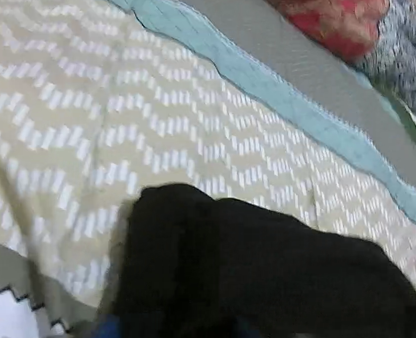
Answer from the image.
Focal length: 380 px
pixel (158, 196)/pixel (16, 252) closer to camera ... pixel (16, 252)
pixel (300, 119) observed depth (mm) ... 419
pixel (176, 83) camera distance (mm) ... 301
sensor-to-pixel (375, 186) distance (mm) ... 452
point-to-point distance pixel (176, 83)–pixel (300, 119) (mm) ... 176
